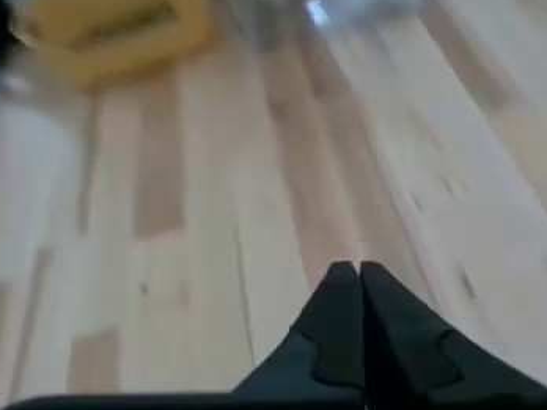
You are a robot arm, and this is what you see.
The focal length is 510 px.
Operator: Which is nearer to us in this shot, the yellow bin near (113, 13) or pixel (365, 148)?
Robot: Of the yellow bin near (113, 13) and pixel (365, 148), the one in front from the camera's view is pixel (365, 148).
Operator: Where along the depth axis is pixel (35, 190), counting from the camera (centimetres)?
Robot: From where the picture was taken, pixel (35, 190) is about 48.2 centimetres away.
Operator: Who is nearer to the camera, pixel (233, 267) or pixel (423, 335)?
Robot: Between pixel (233, 267) and pixel (423, 335), the one closer to the camera is pixel (423, 335).
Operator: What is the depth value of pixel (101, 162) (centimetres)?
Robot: The z-distance from the camera to pixel (101, 162) is 48.5 centimetres.
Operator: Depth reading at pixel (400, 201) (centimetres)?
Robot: The camera is separated from pixel (400, 201) by 37.3 centimetres.
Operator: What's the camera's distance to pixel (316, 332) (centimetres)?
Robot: Measured from the camera, pixel (316, 332) is 7.3 centimetres away.
